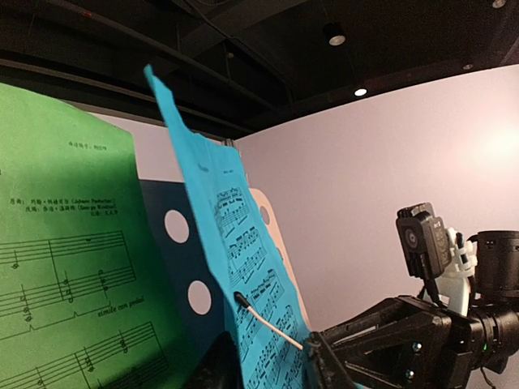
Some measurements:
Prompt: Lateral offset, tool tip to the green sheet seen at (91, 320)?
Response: left 0.067 m

